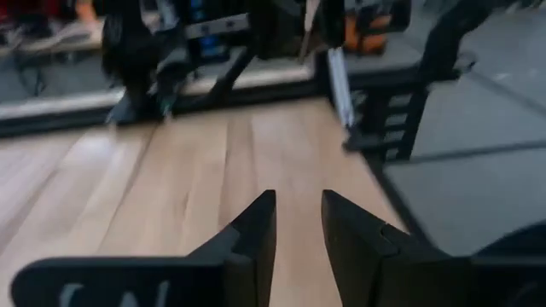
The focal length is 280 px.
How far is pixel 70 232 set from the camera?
0.33 meters

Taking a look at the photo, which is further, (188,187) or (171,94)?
(171,94)

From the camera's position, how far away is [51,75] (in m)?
1.66

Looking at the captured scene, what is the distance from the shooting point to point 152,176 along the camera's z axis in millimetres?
401

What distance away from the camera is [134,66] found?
483 mm

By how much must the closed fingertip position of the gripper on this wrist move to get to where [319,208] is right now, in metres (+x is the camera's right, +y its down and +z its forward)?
(0.042, 0.043, 0.216)

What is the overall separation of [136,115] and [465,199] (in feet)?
4.92

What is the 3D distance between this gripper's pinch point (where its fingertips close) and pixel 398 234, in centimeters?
4.5

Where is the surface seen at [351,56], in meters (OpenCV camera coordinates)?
(0.831, -1.088, 3.021)

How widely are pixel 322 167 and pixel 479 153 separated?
169.7cm

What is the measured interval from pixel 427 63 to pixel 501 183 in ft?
4.17

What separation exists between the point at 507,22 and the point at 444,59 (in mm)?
4520

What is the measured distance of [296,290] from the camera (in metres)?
0.25

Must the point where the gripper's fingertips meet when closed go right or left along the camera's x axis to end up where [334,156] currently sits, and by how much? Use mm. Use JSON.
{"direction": "right", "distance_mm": 76}

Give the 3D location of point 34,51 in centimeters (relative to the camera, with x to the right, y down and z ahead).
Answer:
(-128.5, -55.8, 146.2)

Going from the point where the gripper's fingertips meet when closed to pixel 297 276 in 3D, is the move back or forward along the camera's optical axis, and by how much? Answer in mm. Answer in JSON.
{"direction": "forward", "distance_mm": 150}

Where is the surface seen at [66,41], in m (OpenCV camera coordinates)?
(-1.142, -0.629, 1.499)

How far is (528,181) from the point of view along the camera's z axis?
1.42 meters

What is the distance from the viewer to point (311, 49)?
0.669ft

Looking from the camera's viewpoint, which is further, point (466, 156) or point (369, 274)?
point (466, 156)

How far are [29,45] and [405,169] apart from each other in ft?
7.19

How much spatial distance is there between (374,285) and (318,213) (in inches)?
10.22

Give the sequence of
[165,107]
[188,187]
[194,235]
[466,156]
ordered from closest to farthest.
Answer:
[194,235] → [188,187] → [165,107] → [466,156]

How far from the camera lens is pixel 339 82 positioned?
48.1 cm

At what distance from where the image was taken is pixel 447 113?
6.610 feet

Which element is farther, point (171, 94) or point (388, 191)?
point (171, 94)

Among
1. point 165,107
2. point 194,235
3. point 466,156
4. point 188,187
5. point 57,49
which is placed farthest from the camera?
point 466,156
